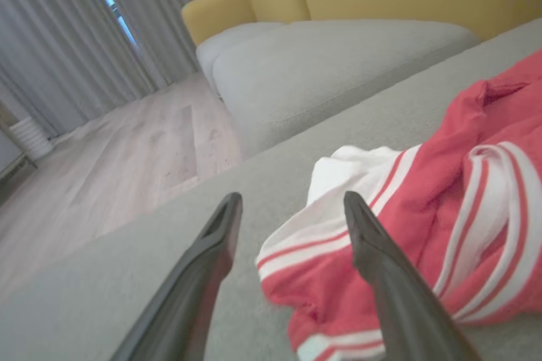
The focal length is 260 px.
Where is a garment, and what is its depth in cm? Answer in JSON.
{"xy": [500, 200], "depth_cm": 13.0}
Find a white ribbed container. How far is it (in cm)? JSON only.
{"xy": [27, 130], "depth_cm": 227.6}
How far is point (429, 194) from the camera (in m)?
0.160
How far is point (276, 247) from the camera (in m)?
0.165
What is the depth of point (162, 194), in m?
1.119
